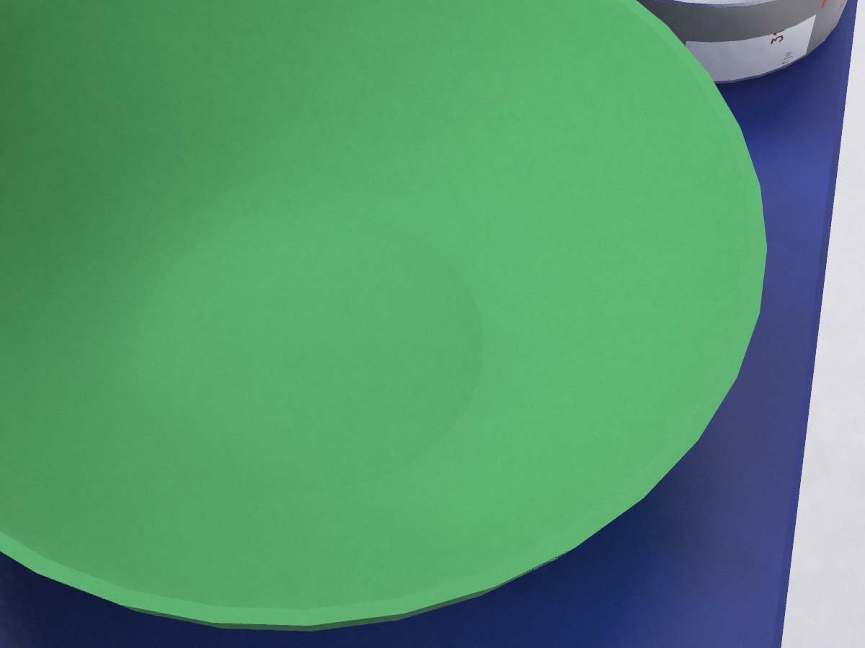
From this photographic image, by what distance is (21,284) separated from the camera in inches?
14.85

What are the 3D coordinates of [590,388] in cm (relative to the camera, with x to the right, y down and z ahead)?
(3.3, 1.4, 36.4)

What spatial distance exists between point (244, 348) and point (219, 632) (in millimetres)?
66

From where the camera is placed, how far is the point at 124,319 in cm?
38.4

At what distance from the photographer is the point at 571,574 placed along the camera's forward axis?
35.4 cm

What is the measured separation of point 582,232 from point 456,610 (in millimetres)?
91

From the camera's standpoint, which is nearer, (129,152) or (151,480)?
(151,480)

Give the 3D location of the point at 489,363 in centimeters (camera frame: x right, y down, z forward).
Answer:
(1.3, 0.9, 37.9)

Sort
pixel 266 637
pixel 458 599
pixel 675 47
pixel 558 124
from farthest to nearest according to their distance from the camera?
pixel 558 124 → pixel 675 47 → pixel 266 637 → pixel 458 599

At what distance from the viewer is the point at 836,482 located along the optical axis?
57.46 inches

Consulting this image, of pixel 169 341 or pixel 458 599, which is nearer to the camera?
pixel 458 599

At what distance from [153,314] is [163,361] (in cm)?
1.3

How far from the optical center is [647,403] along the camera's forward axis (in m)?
0.346

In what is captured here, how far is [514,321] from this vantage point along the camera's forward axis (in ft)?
1.263

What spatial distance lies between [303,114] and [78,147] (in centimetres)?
5.3

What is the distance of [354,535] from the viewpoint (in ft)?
1.154

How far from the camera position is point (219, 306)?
38.8cm
